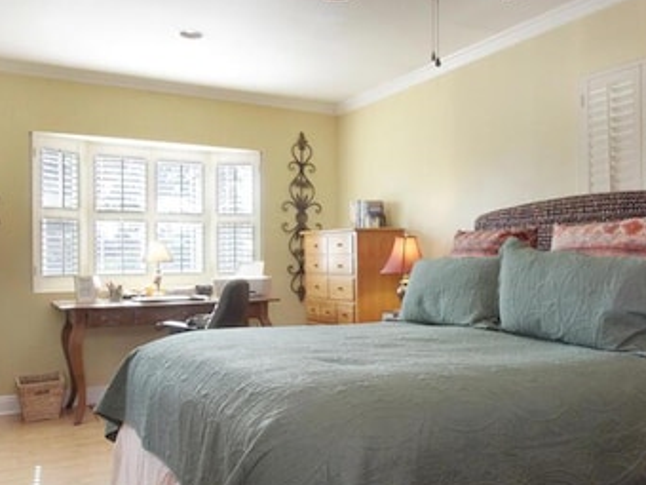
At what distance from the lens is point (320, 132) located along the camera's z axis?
6239 millimetres

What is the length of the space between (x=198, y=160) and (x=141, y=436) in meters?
3.61

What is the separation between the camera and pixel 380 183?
5584 millimetres

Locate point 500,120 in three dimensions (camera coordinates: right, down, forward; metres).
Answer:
(1.18, -0.80, 4.20)

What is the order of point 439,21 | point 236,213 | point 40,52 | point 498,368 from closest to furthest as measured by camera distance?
point 498,368 → point 439,21 → point 40,52 → point 236,213

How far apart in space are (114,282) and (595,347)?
13.3 ft

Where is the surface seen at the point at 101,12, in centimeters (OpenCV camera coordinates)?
(-126, -133, 404)

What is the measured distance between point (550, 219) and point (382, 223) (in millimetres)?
2019

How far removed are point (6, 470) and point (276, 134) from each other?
3471 mm

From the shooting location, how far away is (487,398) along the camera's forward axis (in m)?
1.80

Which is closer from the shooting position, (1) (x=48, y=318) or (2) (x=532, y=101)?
(2) (x=532, y=101)

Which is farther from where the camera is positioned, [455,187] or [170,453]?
[455,187]

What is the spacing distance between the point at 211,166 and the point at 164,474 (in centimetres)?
394

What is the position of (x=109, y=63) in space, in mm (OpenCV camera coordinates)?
(-1538, -1307, 5098)

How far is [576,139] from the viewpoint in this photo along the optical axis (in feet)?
11.8

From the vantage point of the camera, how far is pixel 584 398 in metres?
1.93

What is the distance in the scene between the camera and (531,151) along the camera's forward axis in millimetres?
3926

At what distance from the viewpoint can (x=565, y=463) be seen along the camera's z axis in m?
1.84

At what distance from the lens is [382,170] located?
556 centimetres

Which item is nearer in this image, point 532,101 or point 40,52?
point 532,101

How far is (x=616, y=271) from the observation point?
2.42 m

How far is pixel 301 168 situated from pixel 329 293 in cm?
138

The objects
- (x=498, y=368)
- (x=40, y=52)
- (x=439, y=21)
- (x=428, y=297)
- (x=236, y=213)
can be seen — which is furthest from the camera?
(x=236, y=213)
